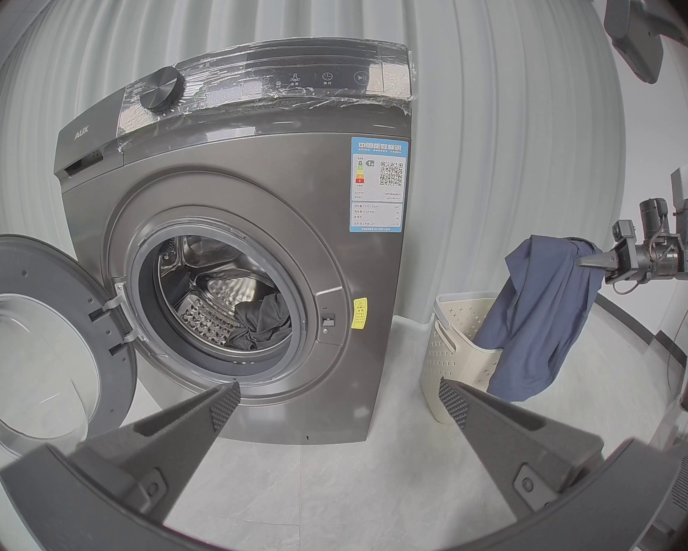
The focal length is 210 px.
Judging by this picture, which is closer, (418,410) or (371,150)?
(371,150)

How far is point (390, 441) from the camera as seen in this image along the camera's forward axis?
20.63 inches

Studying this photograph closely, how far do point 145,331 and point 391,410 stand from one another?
2.344 ft

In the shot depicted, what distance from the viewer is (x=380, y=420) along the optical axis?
0.589m

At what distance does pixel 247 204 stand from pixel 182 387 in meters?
0.430

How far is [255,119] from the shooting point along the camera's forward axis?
0.189 m

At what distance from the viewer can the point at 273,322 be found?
20.52 inches

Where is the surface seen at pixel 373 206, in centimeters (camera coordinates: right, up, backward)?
(3.5, 8.3, -24.5)

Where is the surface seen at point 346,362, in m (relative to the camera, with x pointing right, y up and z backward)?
(0.005, -0.150, -0.352)

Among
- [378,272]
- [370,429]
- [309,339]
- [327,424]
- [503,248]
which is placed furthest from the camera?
[503,248]

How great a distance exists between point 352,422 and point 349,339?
0.278 m

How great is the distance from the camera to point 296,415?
1.367 ft

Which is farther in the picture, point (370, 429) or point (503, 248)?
point (503, 248)

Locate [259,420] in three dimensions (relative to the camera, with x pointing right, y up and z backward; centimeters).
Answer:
(-19.7, -34.6, -42.3)

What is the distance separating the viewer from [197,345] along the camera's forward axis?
1.299ft

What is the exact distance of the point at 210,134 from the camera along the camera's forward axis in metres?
0.188

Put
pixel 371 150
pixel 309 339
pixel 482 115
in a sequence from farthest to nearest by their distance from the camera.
1. pixel 482 115
2. pixel 309 339
3. pixel 371 150

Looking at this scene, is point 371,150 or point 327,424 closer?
point 371,150

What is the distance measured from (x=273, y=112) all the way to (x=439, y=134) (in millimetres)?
765

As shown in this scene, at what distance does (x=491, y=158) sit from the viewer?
0.700 metres

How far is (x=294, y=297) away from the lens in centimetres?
29.4

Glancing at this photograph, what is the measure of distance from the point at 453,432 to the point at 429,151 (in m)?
0.998

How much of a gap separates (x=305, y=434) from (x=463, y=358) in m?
0.440
